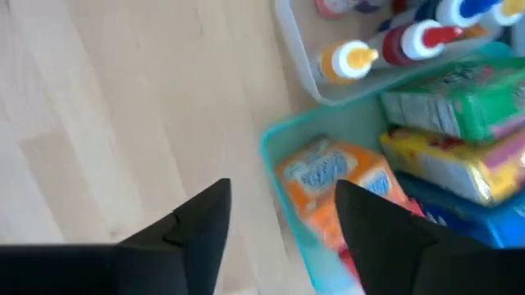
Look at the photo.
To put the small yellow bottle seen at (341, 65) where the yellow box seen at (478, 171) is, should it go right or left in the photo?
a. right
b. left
a
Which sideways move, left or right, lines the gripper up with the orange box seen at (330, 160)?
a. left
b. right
b
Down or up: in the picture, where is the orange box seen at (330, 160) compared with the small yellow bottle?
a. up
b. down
b
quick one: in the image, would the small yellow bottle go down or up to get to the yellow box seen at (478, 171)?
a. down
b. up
a
